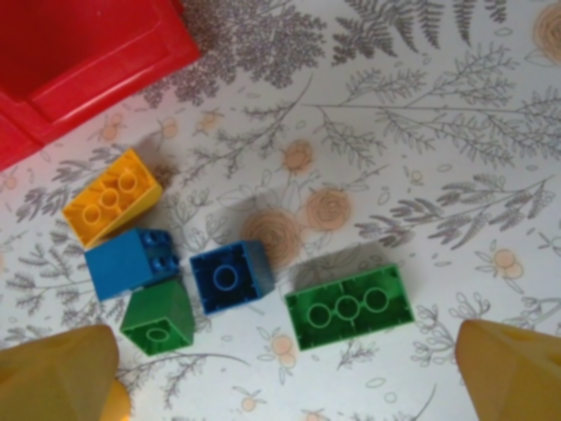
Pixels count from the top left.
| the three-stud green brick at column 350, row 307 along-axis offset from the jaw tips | 8 cm |
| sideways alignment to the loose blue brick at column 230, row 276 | left: 3 cm |
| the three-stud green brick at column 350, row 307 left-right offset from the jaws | right: 4 cm |
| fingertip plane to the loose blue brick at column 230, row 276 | 8 cm |
